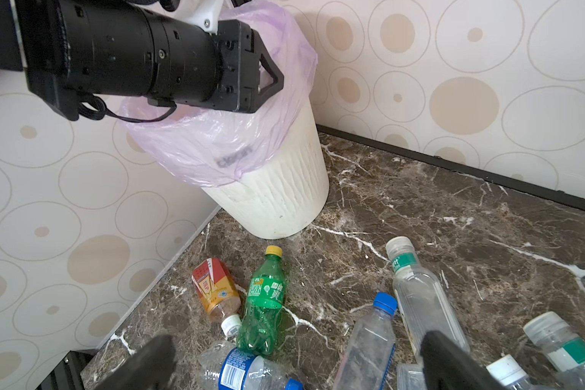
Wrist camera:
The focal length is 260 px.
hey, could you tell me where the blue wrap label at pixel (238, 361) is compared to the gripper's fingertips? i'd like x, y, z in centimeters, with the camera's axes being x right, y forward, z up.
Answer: (-8.3, 27.0, -16.7)
